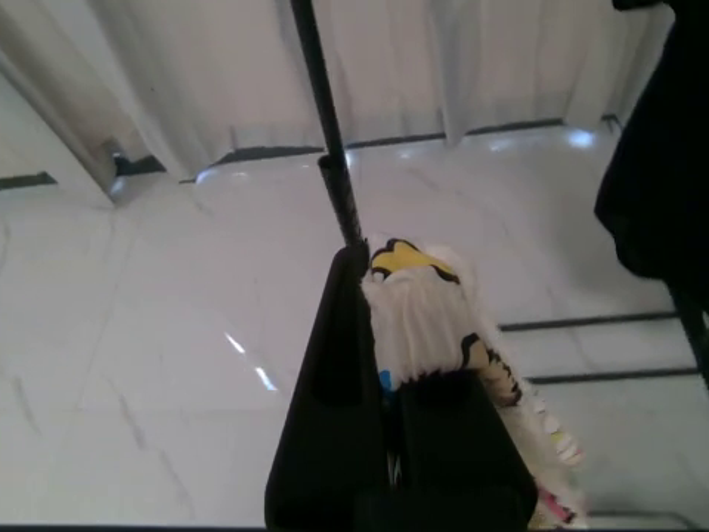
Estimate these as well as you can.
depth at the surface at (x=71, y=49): 1.35 m.
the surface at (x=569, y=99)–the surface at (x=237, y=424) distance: 1.41 m.
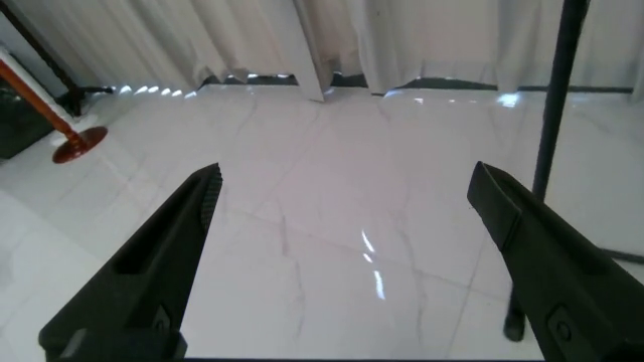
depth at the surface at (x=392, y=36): 1.43 m.
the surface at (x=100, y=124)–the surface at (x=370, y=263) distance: 2.47 m.
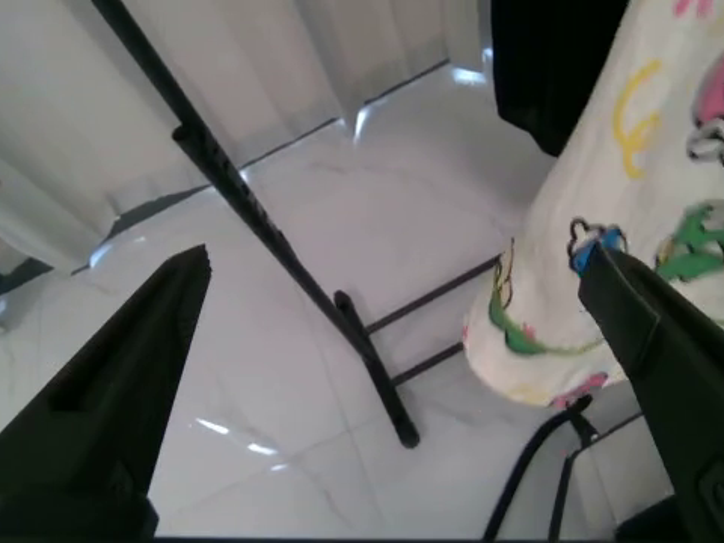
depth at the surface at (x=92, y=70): 1.17 m.
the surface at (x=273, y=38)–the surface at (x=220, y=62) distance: 0.16 m.
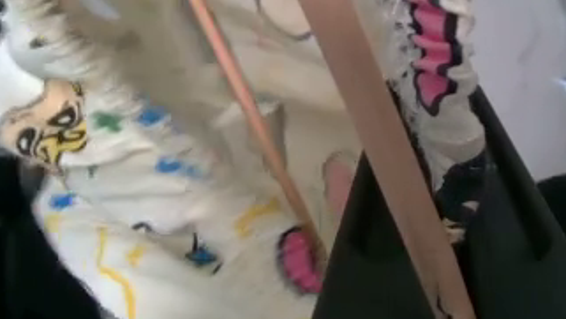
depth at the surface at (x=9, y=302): 0.81 m.
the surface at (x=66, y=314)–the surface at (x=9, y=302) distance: 0.08 m.
